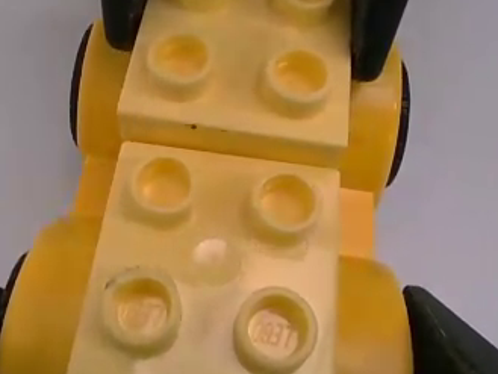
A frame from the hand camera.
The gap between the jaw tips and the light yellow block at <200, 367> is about 2.5 centimeters.
